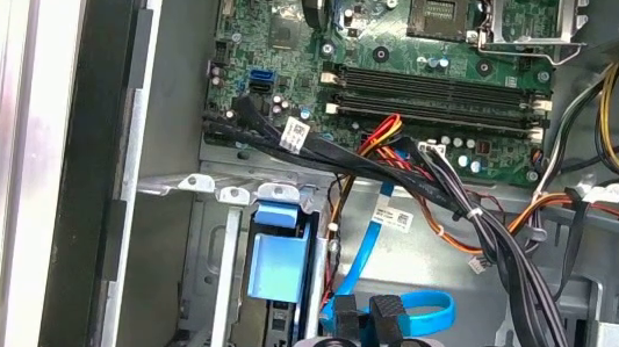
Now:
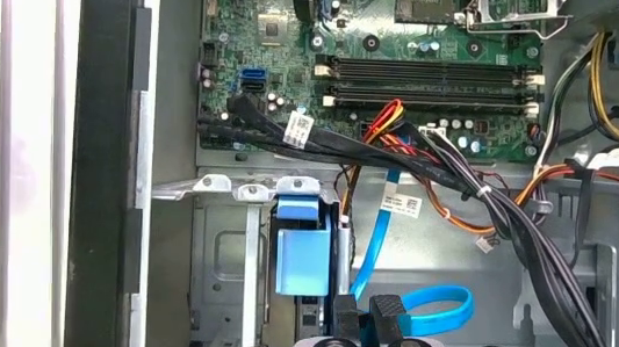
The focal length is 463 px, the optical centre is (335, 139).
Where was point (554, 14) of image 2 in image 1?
[568, 40]
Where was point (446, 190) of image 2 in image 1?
[439, 208]
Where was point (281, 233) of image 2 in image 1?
[258, 238]
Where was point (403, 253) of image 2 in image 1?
[393, 265]
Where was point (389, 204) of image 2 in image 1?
[380, 217]
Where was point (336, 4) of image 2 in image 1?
[349, 13]
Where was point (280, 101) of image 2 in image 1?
[285, 104]
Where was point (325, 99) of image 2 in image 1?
[328, 106]
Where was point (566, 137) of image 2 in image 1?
[570, 165]
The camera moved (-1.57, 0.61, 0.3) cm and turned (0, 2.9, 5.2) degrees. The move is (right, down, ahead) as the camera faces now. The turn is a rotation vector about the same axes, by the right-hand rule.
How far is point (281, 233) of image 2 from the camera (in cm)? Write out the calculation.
Match in image 1: (258, 238)
Lens distortion: small
Without the rotation = (258, 238) rotated by (0, -2.9, -5.2) degrees = (243, 247)
Parallax in x = 243 - 281 = -38 px
Pixels from centre = 243 - 335 = -92 px
Depth = (focal length * move right - pixels from centre * move ahead) / parallax = (463 * (-1.57) - (-92) * 0.3) / (-38) = (-726.91 - (-27.6)) / (-38) = -699.31 / (-38) = 18.4 cm
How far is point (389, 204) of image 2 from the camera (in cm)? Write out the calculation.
Match in image 1: (380, 217)
Lens distortion: small
Without the rotation = (380, 217) rotated by (0, -2.9, -5.2) degrees = (363, 213)
Parallax in x = 363 - 389 = -26 px
Pixels from centre = 363 - 335 = 28 px
Depth = (focal length * move right - pixels from centre * move ahead) / parallax = (463 * (-1.57) - 28 * 0.3) / (-26) = (-726.91 - 8.4) / (-26) = -735.31 / (-26) = 28.3 cm
